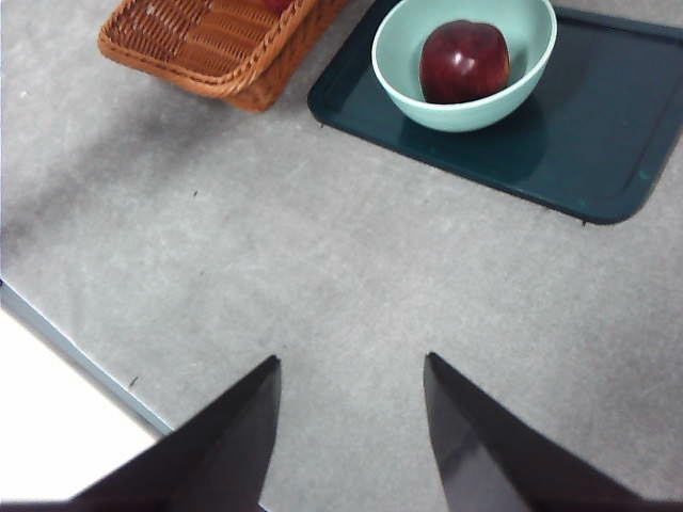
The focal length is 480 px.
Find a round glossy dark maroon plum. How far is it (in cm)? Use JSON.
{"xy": [463, 61], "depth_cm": 31.5}
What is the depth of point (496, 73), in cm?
32.0
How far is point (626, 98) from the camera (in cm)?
33.2
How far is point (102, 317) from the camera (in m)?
0.38
